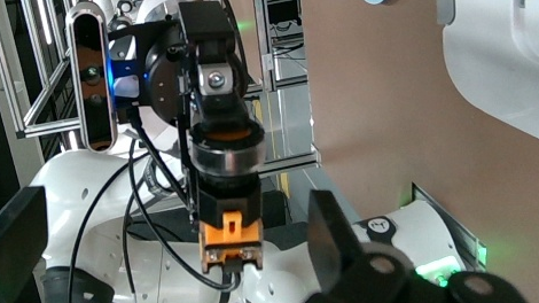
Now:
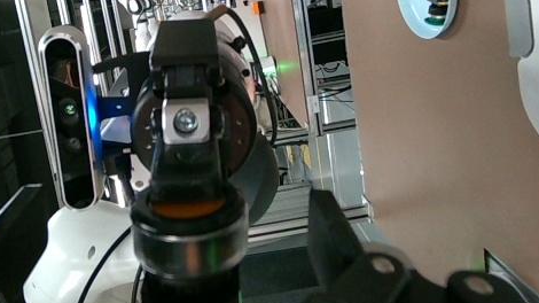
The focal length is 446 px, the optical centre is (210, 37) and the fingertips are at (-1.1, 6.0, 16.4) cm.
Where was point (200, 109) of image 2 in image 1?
[225, 71]
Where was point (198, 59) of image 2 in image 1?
[220, 34]
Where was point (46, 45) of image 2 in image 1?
[74, 19]
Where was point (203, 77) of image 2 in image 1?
[224, 48]
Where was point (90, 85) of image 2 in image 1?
[107, 51]
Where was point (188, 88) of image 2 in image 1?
[214, 56]
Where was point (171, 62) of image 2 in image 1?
[201, 37]
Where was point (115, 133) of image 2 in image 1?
[123, 90]
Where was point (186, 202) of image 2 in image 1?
[226, 131]
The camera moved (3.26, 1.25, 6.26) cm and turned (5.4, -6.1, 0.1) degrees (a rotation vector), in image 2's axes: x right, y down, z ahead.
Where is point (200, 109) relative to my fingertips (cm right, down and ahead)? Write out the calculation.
In image 1: (225, 71)
Lens distortion: small
Corrected for the turn = (225, 71) rotated by (-5.4, 6.1, -0.1) degrees = (273, 114)
Disparity in x = 273 − 200 = 73 px
Pixels from centre = 273 − 210 = 63 px
Depth = (focal length × move right − pixels from centre × move ahead) ÷ disparity = (446 × 3.26 − 63 × 6.26) ÷ 73 = (1453.96 − 394.38) ÷ 73 = 1059.58 ÷ 73 = 14.5 cm
Right of the camera = (x − centre x) × depth ÷ focal length = (200 − 210) × 14.5 ÷ 446 = -0.3 cm
Down from the camera = (y − centre y) × depth ÷ focal length = (109 − 37) × 14.5 ÷ 446 = 2.3 cm
From the fingertips = (right, down, depth) − fingertips = (-0.3, 2.3, 14.5) − (-1.1, 6.0, 16.4) = (0.8, -3.7, -1.9) cm
Would closing now pinch that exact spot? no
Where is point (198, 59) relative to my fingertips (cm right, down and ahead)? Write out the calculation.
In image 1: (220, 34)
Lens distortion: small
Corrected for the turn = (220, 34) rotated by (-5.4, 6.1, -0.1) degrees = (268, 76)
Disparity in x = 268 − 198 = 70 px
Pixels from centre = 268 − 210 = 58 px
Depth = (focal length × move right − pixels from centre × move ahead) ÷ disparity = (446 × 3.26 − 58 × 6.26) ÷ 70 = (1453.96 − 363.08) ÷ 70 = 1090.88 ÷ 70 = 15.6 cm
Right of the camera = (x − centre x) × depth ÷ focal length = (198 − 210) × 15.6 ÷ 446 = -0.4 cm
Down from the camera = (y − centre y) × depth ÷ focal length = (59 − 37) × 15.6 ÷ 446 = 0.8 cm
From the fingertips = (right, down, depth) − fingertips = (-0.4, 0.8, 15.6) − (-1.1, 6.0, 16.4) = (0.7, -5.2, -0.8) cm
Would closing now pinch that exact spot? no
